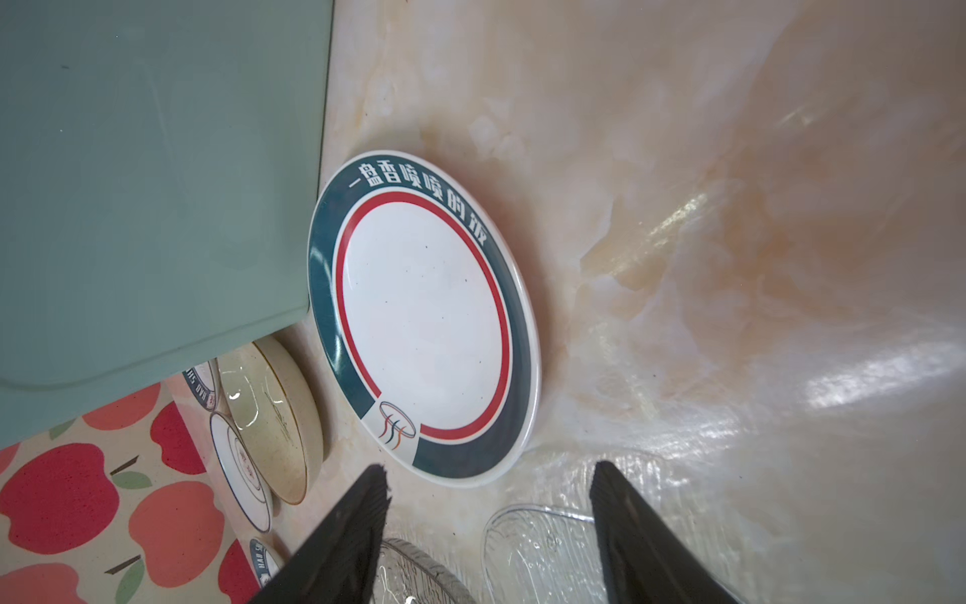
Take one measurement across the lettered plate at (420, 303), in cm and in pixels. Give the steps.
True size ≈ 17.4 cm
Edges: (364, 154), (485, 482)
Size in pixels = √((485 − 364)² + (482 − 154)²) = 350 px
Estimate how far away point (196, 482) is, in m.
0.767
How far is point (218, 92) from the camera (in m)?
0.161
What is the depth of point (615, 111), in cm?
12.0
